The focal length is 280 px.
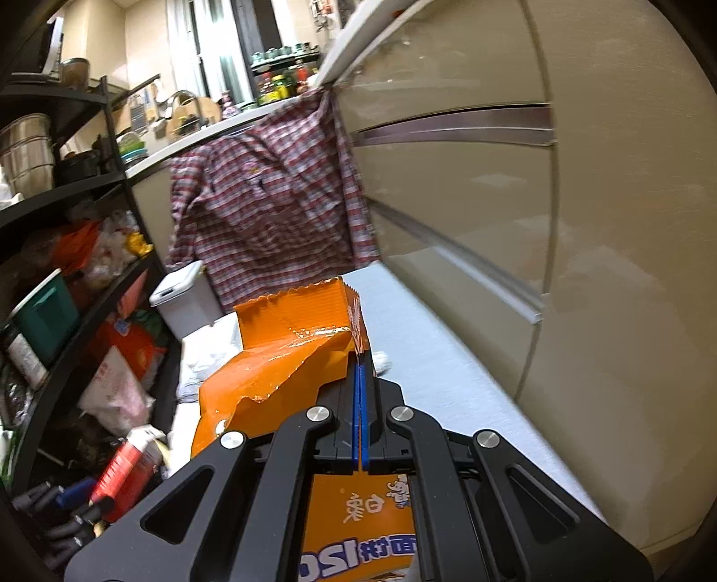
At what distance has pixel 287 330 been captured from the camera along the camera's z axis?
0.386 feet

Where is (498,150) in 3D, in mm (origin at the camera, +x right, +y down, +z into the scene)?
(134, -136, 212)

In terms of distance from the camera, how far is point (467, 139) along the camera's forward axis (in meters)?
0.247

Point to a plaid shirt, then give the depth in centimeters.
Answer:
(268, 201), 92.8 centimeters

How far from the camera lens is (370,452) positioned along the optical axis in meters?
0.066

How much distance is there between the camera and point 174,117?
976 mm

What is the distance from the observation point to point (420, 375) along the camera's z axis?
363 mm

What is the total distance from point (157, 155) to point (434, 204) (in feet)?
3.499

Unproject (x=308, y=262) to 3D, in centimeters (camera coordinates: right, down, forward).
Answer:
(-19.7, -12.4, 107.9)

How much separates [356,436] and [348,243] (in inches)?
32.31

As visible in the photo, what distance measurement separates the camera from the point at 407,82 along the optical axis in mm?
298

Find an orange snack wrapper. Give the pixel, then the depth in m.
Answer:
[287,353], 0.104 m

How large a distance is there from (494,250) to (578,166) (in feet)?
0.497

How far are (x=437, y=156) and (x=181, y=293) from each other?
885 mm

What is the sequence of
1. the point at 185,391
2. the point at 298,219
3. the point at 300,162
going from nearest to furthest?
1. the point at 185,391
2. the point at 300,162
3. the point at 298,219

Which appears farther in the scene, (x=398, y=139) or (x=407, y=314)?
(x=407, y=314)

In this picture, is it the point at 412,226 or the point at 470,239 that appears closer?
the point at 470,239

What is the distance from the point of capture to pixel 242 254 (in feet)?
3.500

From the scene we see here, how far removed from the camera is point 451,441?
7.1 cm

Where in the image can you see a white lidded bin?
(183, 300)
